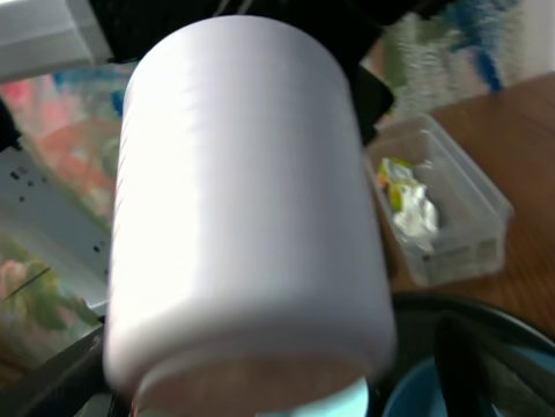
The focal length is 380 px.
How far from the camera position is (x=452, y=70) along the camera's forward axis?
32.34 inches

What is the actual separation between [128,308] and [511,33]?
95.9cm

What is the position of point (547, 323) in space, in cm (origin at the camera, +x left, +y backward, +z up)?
(-29.2, -39.8, -12.4)

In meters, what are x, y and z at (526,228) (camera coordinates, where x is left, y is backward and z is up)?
(-0.341, -0.505, -0.028)

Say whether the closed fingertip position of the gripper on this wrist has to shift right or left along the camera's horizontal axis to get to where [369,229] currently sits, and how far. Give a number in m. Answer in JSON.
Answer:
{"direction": "right", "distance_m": 0.020}

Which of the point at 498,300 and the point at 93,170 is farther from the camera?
the point at 93,170

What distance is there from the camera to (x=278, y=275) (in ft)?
0.217

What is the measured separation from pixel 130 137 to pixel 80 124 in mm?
1019

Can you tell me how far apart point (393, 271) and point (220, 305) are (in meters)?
0.507

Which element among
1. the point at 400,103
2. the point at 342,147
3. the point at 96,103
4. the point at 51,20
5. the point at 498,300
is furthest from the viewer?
the point at 96,103

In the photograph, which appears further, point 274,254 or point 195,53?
point 195,53

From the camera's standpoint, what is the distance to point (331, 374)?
7.7 cm

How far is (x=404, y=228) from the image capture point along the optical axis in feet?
1.843

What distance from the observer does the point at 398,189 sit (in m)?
0.613

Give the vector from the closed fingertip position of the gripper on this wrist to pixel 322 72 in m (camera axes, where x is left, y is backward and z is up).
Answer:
(-0.011, -0.006, 0.071)

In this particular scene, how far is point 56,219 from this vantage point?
0.383 m

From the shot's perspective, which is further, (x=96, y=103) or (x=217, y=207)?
(x=96, y=103)

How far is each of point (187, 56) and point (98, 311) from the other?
1.302ft

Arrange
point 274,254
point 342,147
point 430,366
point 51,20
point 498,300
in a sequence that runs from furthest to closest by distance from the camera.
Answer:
point 498,300
point 430,366
point 51,20
point 342,147
point 274,254

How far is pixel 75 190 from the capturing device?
108.3 cm

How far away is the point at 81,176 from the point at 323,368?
1140 mm

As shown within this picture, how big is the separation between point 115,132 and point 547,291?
0.968 meters

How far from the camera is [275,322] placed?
64 millimetres

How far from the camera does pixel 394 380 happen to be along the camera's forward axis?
1.345 ft

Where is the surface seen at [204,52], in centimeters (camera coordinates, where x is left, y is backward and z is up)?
(1.8, -9.3, 3.9)

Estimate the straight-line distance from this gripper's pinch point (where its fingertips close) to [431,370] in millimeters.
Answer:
329

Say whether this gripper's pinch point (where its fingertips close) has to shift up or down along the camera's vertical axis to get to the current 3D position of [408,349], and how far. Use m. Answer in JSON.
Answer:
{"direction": "down", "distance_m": 0.129}
